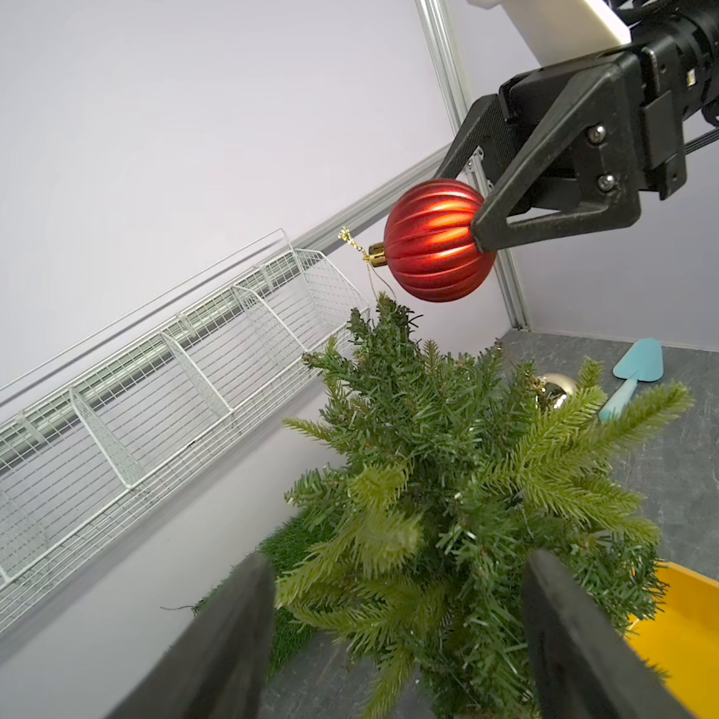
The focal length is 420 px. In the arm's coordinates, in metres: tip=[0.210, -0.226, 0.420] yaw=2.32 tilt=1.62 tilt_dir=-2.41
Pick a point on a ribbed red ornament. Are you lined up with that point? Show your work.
Ribbed red ornament: at (440, 265)
Where the gripper would land, going straight down: below the picture
Offset right in the picture ≈ 0.035 m
Offset up in the picture ≈ 0.112 m
Picture right, in the arm's axes = (cos(yaw), sin(yaw)) = (cos(2.32), sin(2.32)) = (-0.681, 0.732)
Picture up, in the arm's axes = (-sin(yaw), cos(yaw)) = (-0.732, -0.681)
Move = offset right · picture right + offset up · picture up = 0.035 · (-0.681, 0.732) + 0.112 · (-0.732, -0.681) = (-0.106, -0.051) m
Target = tip + move = (0.210, -0.226) + (-0.106, -0.051) = (0.104, -0.277) m
Length of the move = √((-0.106)² + (-0.051)²) = 0.118 m
Lined up (within 0.02 m)? 0.118 ≥ 0.02, so no
